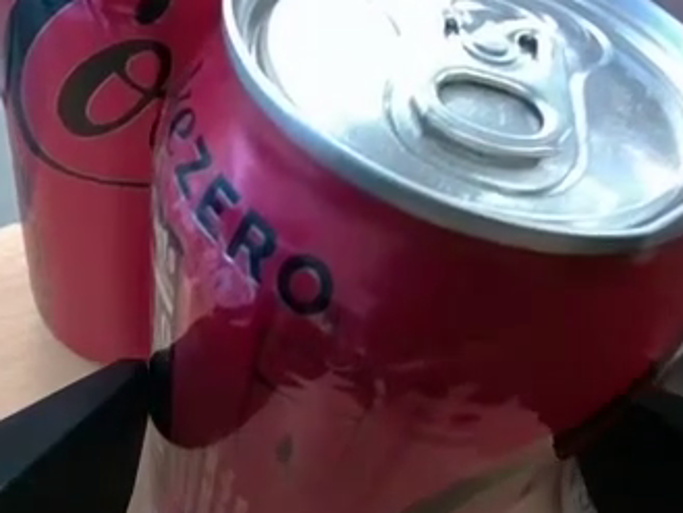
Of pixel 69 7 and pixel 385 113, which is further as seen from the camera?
pixel 69 7

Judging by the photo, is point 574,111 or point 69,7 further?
point 69,7

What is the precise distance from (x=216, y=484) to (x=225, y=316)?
0.100 ft

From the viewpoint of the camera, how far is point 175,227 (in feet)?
0.247

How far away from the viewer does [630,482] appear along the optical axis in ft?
0.295

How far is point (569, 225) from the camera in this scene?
0.062m

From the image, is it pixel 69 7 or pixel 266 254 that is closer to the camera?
pixel 266 254

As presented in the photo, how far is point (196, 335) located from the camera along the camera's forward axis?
7.7 cm

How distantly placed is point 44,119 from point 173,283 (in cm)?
5.5

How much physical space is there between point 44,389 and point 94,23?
3.84 inches

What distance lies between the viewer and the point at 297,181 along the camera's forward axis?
63 mm

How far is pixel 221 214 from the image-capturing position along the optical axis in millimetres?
69

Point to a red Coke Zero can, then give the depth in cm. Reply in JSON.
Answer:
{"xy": [424, 331], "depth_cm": 6.5}

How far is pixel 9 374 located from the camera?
0.522ft

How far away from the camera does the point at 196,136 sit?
0.235ft

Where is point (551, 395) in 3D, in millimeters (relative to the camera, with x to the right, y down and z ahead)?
(22, 14, 71)

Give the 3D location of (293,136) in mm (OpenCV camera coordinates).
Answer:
(-4, -11, 62)
